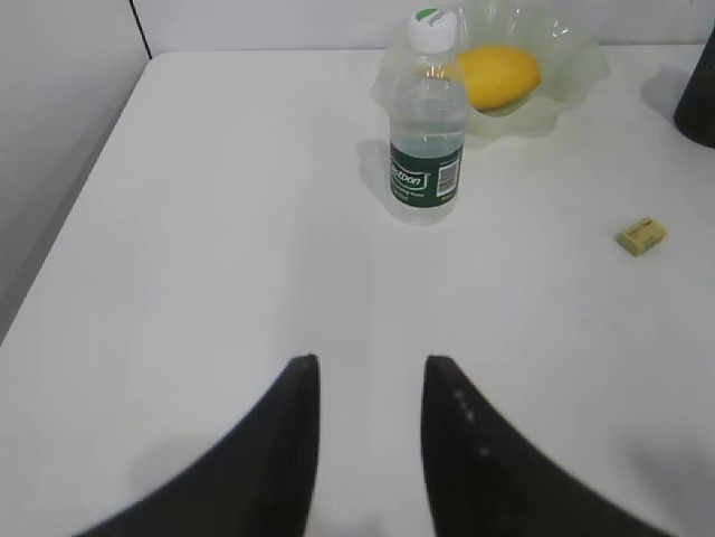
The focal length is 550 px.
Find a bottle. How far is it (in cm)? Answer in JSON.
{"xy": [428, 109], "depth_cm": 39.1}
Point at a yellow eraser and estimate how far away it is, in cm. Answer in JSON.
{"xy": [646, 234], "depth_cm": 43.8}
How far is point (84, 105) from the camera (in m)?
0.595
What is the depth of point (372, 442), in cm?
34.6
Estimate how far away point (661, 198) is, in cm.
47.9
